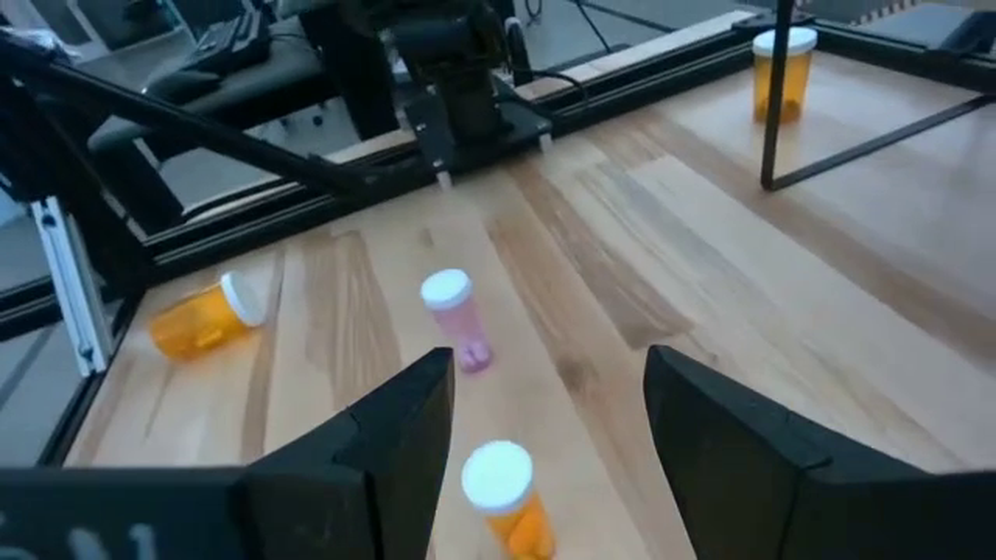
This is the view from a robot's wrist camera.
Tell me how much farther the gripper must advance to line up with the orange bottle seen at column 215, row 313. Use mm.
242 millimeters in the pointing direction.

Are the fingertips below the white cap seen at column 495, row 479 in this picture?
No.

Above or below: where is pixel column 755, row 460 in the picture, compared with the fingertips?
In the picture, pixel column 755, row 460 is below the fingertips.

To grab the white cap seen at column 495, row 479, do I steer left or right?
Left for the white cap seen at column 495, row 479.

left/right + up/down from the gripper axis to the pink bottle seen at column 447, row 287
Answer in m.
The gripper should go 0.041 meters left and 0.041 meters down.

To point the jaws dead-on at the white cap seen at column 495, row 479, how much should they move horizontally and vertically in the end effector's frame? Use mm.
In the gripper frame, pointing the fingers straight at the white cap seen at column 495, row 479 calls for a shift of 14 millimeters left and 74 millimeters down.

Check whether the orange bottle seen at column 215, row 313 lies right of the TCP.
No

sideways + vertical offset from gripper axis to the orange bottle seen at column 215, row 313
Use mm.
Move 225 millimeters left and 96 millimeters down.

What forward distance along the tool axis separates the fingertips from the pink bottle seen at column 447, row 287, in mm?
Estimated 156 millimeters.

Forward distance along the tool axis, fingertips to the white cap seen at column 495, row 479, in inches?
1.9 inches from the fingertips.

